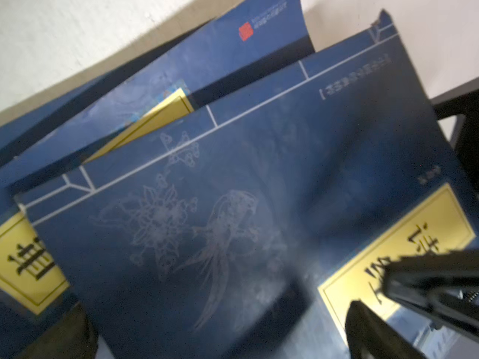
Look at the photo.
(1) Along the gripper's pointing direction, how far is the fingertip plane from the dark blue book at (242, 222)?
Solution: 27 mm along the approach axis.
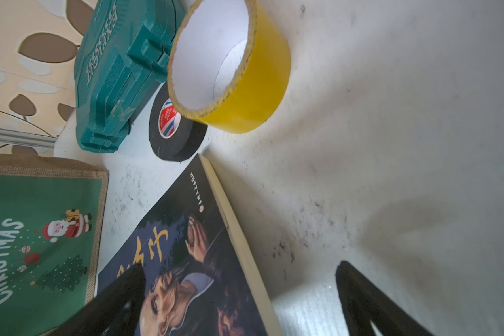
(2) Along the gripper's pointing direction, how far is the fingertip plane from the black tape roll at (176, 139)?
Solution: 127 mm along the approach axis.
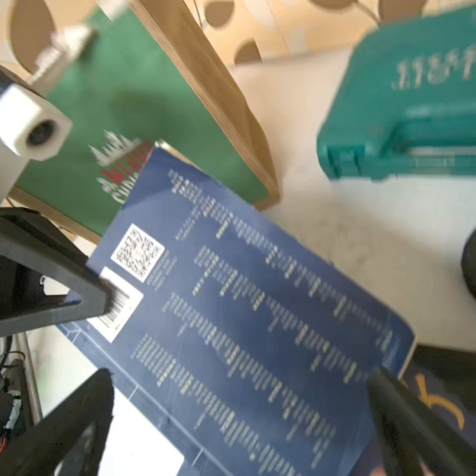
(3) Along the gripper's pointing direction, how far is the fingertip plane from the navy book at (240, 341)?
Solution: 47 mm along the approach axis.
